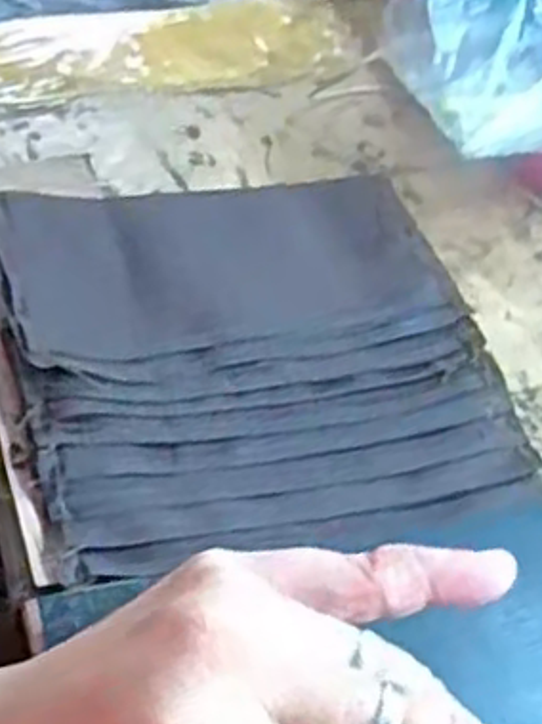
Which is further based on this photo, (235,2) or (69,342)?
(235,2)

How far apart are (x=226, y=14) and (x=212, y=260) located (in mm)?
293

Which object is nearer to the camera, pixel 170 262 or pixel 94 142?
pixel 170 262

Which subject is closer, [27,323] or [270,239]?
[27,323]

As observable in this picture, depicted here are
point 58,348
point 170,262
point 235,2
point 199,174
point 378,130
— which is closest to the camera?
point 58,348

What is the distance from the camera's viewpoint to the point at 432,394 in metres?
0.560

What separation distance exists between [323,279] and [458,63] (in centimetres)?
13.0

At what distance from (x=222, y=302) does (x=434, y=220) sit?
16.3 centimetres

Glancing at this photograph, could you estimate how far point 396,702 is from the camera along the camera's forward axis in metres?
0.181

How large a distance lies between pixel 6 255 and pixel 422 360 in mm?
219

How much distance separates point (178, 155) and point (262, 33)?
16.8 cm

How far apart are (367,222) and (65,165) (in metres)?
0.182

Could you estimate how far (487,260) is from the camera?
655 millimetres

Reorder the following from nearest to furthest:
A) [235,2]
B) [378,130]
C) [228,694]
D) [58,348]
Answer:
[228,694] → [58,348] → [378,130] → [235,2]

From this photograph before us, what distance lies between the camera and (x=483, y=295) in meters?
0.630

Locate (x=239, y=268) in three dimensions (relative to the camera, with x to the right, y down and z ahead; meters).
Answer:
(-0.017, -0.050, 0.609)

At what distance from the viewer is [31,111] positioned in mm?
715

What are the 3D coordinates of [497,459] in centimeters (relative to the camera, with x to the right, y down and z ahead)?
(10.8, 4.7, 53.5)

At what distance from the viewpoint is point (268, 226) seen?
633 mm

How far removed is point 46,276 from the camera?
577mm

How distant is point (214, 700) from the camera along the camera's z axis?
17.3 centimetres

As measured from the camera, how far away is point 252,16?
0.832 metres

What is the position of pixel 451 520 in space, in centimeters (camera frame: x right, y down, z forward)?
(8.2, 7.2, 50.6)
